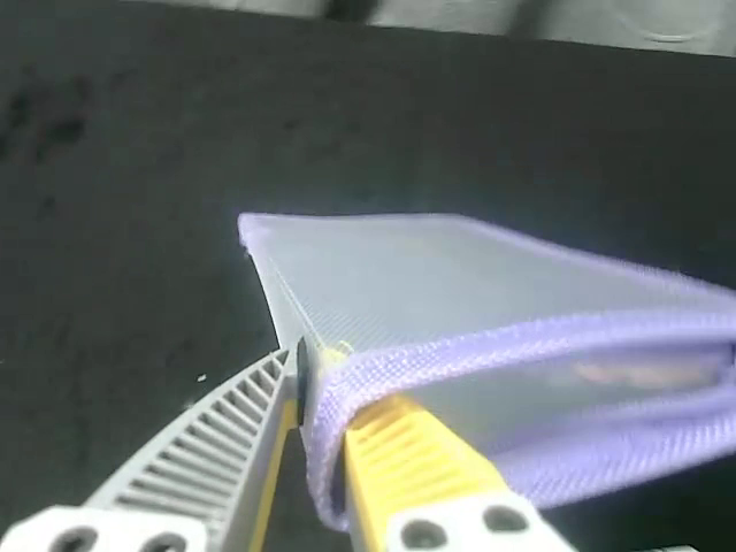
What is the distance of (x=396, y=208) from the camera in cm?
34.0

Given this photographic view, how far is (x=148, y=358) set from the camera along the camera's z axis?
1.058 ft

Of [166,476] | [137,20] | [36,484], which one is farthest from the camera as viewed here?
[137,20]

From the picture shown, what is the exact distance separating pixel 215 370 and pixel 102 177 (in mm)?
174

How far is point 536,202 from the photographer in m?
0.330

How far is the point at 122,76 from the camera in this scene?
41.0 cm

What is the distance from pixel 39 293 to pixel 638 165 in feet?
1.312

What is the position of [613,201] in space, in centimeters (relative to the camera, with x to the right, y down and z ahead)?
(15.3, -4.6, 32.3)

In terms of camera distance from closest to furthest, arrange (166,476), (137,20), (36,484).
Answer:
(166,476) < (36,484) < (137,20)

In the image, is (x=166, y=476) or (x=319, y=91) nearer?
(x=166, y=476)

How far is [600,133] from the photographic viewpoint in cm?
34.1

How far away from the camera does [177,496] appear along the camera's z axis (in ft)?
0.267

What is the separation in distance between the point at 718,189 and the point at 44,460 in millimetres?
437

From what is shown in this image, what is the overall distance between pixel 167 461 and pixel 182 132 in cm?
34.2

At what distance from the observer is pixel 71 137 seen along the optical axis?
1.292 ft

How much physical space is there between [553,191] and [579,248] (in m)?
0.042

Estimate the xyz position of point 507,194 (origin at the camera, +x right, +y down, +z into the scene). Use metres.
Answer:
(0.090, -0.053, 0.334)

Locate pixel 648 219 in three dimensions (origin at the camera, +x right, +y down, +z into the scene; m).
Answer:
(0.171, -0.035, 0.317)

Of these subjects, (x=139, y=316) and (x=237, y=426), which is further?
(x=139, y=316)

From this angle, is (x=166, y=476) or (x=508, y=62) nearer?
(x=166, y=476)

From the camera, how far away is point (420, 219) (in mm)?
323

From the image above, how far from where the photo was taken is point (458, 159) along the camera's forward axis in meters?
0.347

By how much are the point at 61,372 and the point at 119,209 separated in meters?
0.114
